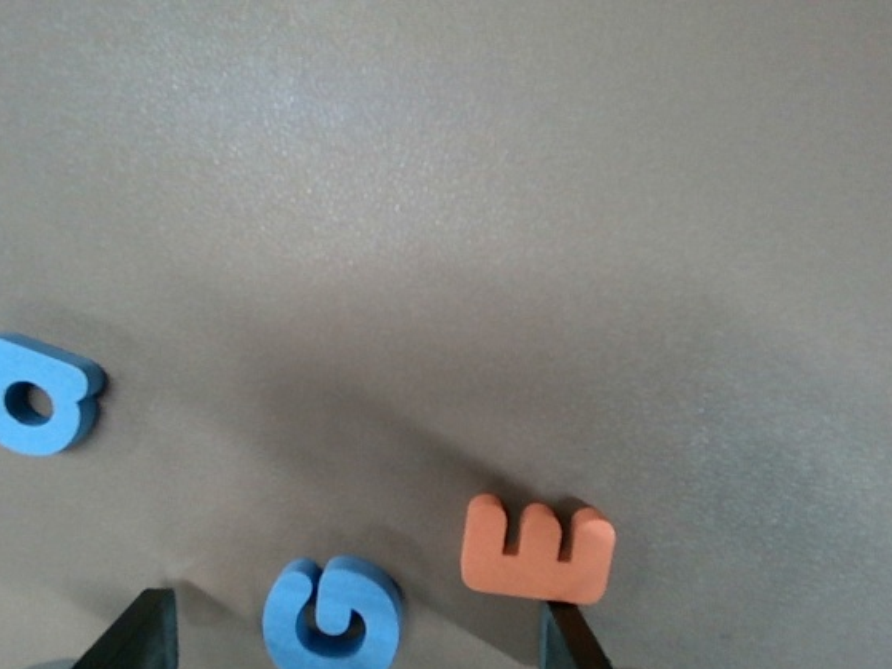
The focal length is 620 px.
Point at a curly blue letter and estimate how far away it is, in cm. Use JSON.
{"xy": [332, 621], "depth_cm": 14.2}
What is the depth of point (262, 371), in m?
0.139
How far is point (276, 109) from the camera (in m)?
0.128
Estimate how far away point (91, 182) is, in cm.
13.3
